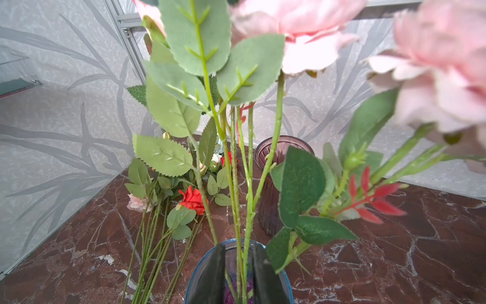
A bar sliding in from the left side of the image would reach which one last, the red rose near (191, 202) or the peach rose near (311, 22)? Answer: The peach rose
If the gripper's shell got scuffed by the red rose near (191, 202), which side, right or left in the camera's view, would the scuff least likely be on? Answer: Right
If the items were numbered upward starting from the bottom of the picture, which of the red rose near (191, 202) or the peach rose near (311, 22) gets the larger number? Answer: The peach rose
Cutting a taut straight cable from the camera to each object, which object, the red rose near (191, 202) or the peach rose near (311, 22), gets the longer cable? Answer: The red rose
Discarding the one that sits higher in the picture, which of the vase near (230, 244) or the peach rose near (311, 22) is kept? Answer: The vase
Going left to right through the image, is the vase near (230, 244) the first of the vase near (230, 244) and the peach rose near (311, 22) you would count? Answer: Yes
